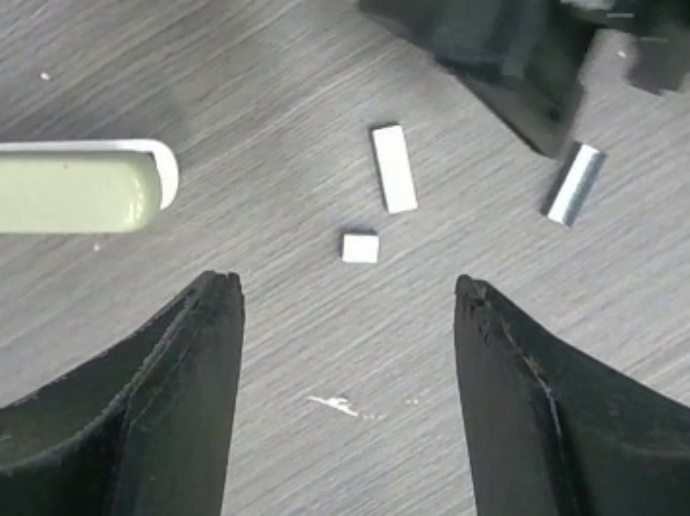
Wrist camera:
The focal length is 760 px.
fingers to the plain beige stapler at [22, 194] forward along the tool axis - 9.0 cm
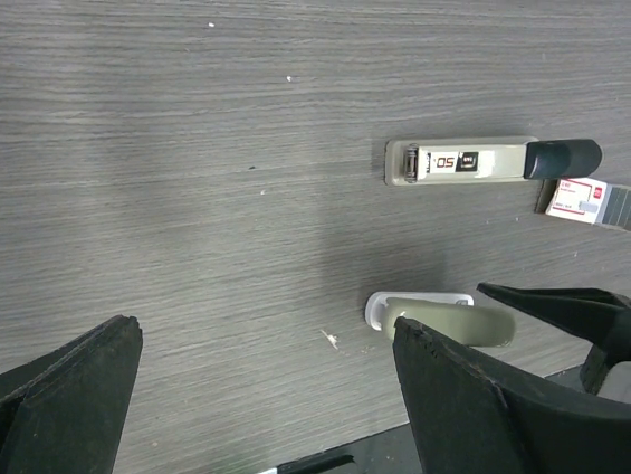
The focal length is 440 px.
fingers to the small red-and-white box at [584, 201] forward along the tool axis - 21.2 cm
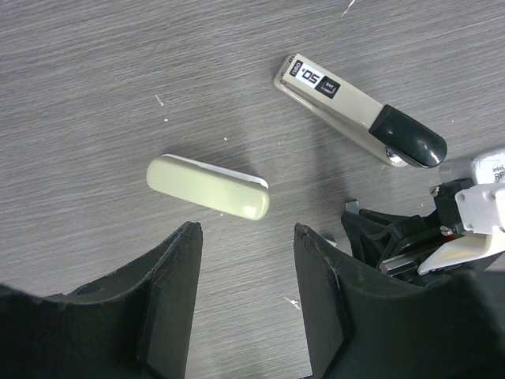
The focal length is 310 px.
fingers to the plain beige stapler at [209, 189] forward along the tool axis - 7.9 cm
